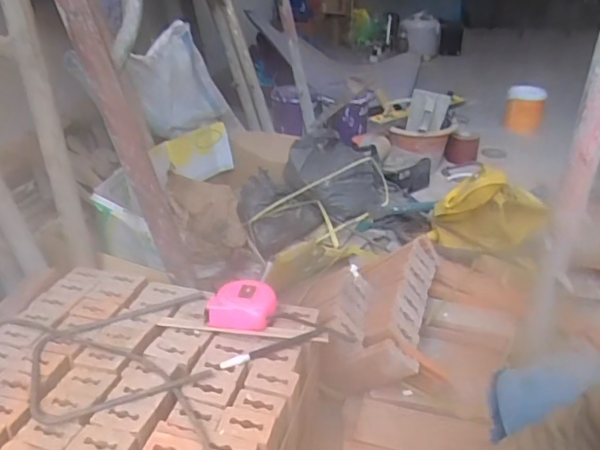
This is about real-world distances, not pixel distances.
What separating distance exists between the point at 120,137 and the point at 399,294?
0.500 metres

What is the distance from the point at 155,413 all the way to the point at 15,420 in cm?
15.6

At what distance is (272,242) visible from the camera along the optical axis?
1276 millimetres

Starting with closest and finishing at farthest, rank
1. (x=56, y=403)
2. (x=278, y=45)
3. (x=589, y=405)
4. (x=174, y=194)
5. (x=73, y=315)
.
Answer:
(x=589, y=405) → (x=56, y=403) → (x=73, y=315) → (x=174, y=194) → (x=278, y=45)

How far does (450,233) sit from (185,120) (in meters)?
0.763

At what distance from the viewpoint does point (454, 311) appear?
0.960 metres

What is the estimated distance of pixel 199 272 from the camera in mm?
1204

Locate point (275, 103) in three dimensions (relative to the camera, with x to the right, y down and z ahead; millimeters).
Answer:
(-91, -450, 1924)

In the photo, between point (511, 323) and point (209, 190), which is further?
point (209, 190)

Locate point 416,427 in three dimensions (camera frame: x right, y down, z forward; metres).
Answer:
(0.172, 0.298, 0.768)

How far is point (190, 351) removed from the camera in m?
0.693

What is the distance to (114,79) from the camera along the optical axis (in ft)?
2.338

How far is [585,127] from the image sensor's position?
27.59 inches

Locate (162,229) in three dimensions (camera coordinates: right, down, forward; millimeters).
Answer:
(-210, 8, 797)

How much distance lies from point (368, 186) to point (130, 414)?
3.000ft

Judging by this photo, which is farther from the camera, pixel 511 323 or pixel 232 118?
pixel 232 118

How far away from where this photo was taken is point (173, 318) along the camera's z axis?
2.442 feet

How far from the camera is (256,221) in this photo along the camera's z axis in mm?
1238

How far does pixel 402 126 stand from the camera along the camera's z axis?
1.732 metres

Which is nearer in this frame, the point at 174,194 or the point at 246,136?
the point at 174,194

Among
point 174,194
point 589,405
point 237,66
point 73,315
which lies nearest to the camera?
point 589,405

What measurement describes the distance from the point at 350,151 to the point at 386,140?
0.335m

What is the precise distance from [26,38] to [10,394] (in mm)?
557
